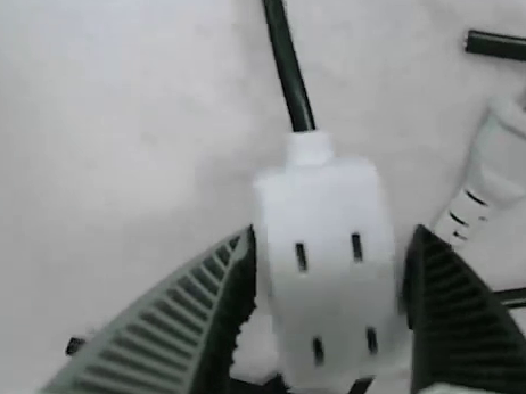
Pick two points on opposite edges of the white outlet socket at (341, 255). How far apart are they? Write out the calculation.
Physical size ~ 3.0 cm
Opposite edges: (261, 268), (395, 248)
Apparent size = sqrt((395 - 261)**2 + (268 - 248)**2) = 135 px
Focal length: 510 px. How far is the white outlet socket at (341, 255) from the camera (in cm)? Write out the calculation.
Depth = focal length * physical size / apparent size = 510 * 3.0 / 135 = 11.3 cm
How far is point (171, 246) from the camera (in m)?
0.147
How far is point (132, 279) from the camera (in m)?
0.150
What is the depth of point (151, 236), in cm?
14.6
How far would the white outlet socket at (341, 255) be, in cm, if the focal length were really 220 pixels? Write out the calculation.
Depth = focal length * physical size / apparent size = 220 * 3.0 / 135 = 4.9 cm
